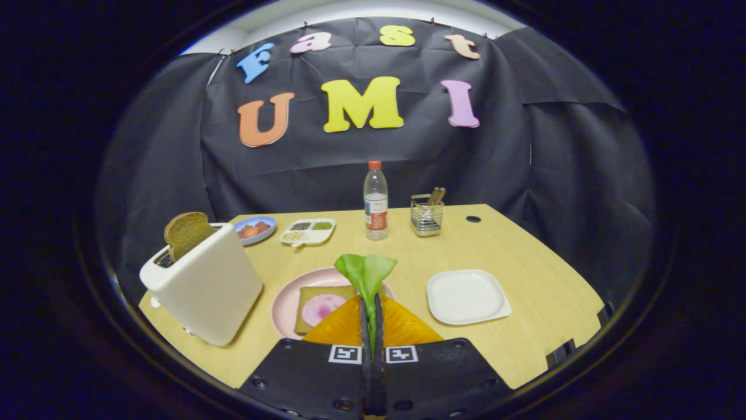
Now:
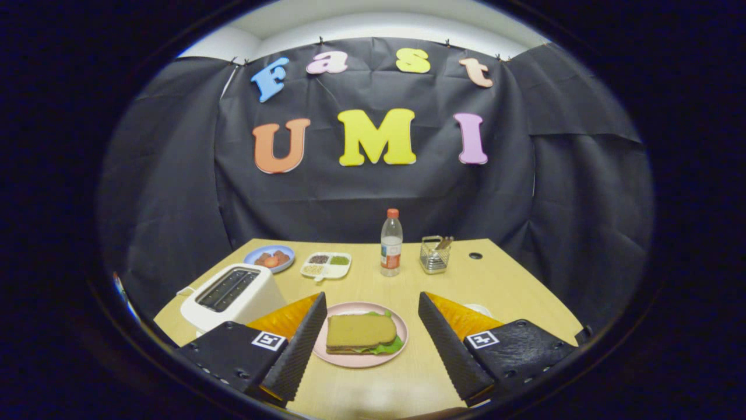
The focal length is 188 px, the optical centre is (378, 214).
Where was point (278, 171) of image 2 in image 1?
[263, 144]
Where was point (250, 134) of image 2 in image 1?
[236, 113]
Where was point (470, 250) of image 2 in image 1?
[466, 214]
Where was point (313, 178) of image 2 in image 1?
[297, 147]
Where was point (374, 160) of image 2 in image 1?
[359, 125]
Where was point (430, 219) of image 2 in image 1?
[421, 183]
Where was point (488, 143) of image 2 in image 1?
[478, 108]
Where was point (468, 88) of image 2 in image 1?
[454, 59]
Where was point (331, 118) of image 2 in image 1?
[315, 89]
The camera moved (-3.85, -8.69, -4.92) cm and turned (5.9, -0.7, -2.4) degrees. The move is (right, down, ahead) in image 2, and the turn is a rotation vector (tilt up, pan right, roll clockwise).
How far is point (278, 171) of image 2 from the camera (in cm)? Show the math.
Match in image 1: (263, 144)
Lens distortion: too large to triangulate
Estimated depth ≈ 79.9 cm
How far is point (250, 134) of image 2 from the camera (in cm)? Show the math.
Match in image 1: (236, 113)
Lens distortion: too large to triangulate
Estimated depth ≈ 72.5 cm
